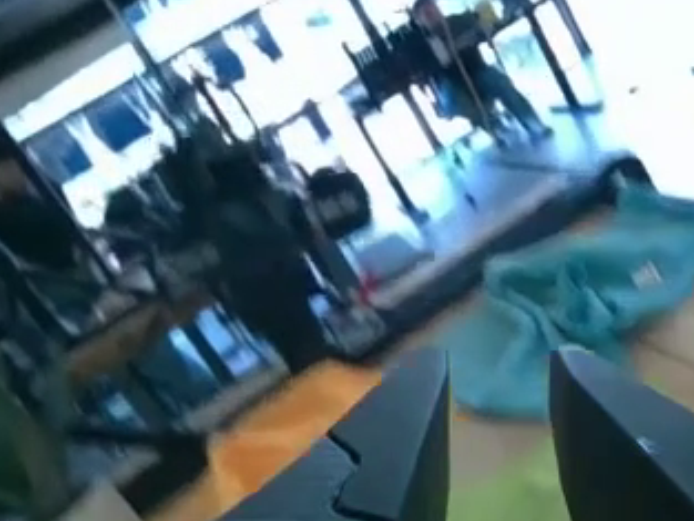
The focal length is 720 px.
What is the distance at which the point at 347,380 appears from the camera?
2.323 feet

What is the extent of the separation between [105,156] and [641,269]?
10.657 ft

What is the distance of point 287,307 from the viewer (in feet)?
2.514

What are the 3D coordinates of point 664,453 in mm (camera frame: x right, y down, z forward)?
(32, 19, 69)

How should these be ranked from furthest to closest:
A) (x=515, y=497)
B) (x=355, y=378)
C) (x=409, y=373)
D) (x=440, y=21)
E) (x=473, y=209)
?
(x=440, y=21)
(x=473, y=209)
(x=355, y=378)
(x=515, y=497)
(x=409, y=373)

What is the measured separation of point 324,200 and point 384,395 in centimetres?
58.1

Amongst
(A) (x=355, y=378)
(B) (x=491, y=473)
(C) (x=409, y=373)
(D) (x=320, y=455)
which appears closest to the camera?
(D) (x=320, y=455)

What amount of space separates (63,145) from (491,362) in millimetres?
3242

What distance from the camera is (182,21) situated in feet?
11.967

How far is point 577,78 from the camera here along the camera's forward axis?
3.902m

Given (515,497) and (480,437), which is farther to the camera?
(480,437)

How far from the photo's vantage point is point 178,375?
1.808 metres

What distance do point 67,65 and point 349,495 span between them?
3.869m

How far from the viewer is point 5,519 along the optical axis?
2.211 feet

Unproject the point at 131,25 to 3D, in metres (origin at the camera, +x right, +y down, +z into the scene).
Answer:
(-1.018, -1.136, 3.625)

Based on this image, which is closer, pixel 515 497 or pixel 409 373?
pixel 409 373

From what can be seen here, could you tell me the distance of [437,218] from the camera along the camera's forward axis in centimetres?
349.3

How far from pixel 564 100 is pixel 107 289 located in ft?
8.712

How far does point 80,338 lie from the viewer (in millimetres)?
1936

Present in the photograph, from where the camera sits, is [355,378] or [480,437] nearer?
[480,437]

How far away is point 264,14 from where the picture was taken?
12.071ft

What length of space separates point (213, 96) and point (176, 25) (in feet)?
1.242

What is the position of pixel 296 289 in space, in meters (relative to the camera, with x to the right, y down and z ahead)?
(-0.048, 0.029, 0.743)
